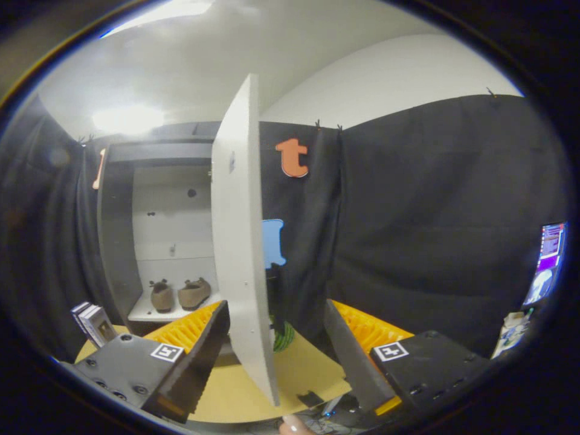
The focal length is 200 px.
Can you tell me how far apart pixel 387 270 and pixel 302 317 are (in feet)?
2.093

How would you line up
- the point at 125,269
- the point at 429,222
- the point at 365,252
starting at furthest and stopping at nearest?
1. the point at 365,252
2. the point at 429,222
3. the point at 125,269

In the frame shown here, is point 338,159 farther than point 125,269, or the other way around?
point 338,159

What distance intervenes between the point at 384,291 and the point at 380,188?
1.929 feet

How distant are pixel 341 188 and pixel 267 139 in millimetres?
512

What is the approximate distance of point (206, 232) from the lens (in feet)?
2.481

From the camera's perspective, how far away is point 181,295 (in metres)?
0.514

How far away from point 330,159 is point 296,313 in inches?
42.26

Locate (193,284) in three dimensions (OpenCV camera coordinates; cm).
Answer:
(-33.9, 27.0, 60.2)

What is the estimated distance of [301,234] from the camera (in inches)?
41.42

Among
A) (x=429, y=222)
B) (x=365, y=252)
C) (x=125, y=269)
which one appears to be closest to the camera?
(x=125, y=269)

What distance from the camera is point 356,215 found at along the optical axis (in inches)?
40.09

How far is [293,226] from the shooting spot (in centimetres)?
103.7

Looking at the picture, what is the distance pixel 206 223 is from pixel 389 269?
858 millimetres

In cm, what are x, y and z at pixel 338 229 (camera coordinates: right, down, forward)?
(27.5, 8.0, 110.9)

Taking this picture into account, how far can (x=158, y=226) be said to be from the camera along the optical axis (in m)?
0.667

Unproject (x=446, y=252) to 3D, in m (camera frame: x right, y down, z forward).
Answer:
(0.642, 0.155, 0.609)

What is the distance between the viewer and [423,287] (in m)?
0.678

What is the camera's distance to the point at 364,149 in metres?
0.975

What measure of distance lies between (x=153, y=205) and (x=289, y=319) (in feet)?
3.404

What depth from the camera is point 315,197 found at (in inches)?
41.58

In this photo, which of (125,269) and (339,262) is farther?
(339,262)
